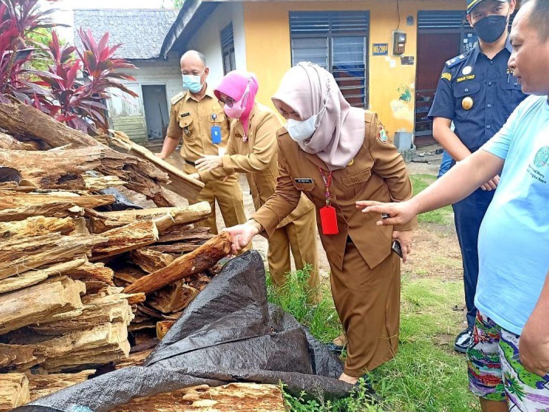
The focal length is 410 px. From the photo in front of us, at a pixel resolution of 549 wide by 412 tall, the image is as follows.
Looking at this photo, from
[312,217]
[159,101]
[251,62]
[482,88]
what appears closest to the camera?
[482,88]

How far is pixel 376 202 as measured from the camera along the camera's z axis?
172 centimetres

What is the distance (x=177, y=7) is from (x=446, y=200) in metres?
25.9

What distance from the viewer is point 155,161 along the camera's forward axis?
3.06 meters

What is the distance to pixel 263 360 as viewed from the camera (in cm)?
175

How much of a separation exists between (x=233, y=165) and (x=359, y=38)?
6.94 m

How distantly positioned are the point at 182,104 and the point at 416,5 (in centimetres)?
697

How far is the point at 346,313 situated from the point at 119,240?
130 centimetres

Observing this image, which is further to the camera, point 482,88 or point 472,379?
point 482,88

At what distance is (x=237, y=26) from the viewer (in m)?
8.38

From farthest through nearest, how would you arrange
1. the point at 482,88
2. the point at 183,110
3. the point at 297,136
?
the point at 183,110, the point at 482,88, the point at 297,136

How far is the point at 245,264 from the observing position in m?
2.09

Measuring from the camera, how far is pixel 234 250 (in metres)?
2.16

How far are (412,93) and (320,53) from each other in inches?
95.0

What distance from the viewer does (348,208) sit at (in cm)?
216

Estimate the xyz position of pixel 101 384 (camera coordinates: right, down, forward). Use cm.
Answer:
(-50, 52, 120)

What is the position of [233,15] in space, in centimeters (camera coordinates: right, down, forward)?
(-84, -392, 846)

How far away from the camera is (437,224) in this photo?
542 centimetres

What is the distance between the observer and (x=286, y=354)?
1877 millimetres

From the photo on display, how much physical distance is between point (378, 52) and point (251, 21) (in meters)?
2.88

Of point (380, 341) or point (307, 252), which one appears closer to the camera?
point (380, 341)

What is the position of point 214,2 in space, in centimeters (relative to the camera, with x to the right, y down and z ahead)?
(-123, -415, 838)

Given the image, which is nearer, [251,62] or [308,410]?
[308,410]
